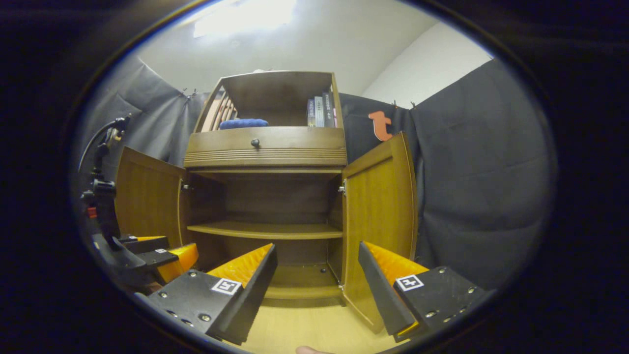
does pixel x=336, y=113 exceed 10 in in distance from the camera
yes
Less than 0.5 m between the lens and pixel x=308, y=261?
no
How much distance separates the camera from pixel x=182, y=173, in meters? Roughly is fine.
0.37 m
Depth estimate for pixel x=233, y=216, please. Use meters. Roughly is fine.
0.73 m
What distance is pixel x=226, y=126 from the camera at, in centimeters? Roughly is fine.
46 cm
